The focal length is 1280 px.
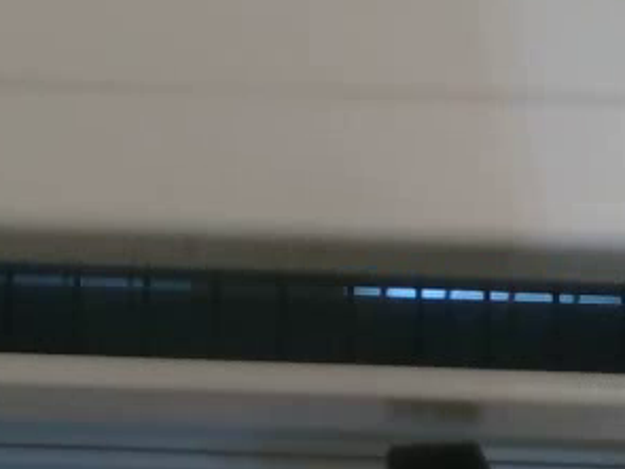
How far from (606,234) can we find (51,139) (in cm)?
7.7

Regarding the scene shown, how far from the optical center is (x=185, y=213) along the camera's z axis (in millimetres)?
174

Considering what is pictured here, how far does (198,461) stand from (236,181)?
0.282m

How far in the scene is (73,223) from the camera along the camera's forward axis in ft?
0.565

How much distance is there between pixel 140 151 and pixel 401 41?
0.040m

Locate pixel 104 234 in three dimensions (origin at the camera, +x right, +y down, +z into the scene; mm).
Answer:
(-28, 0, 173)

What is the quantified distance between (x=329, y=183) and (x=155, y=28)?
33mm

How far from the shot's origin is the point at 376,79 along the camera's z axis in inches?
7.13

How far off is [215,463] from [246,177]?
0.926 feet

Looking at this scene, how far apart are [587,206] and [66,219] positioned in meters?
0.071

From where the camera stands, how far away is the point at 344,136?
0.179m

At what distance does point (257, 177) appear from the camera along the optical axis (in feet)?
0.578

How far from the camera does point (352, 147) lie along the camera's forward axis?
0.179 meters

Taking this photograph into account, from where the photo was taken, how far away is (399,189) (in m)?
0.178

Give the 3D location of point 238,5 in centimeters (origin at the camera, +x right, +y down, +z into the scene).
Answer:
(-1.0, -3.2, 18.2)

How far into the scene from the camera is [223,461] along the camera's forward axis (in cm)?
44.4

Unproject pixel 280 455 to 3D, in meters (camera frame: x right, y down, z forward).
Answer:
(-0.011, 0.078, 0.448)

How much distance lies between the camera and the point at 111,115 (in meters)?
0.176
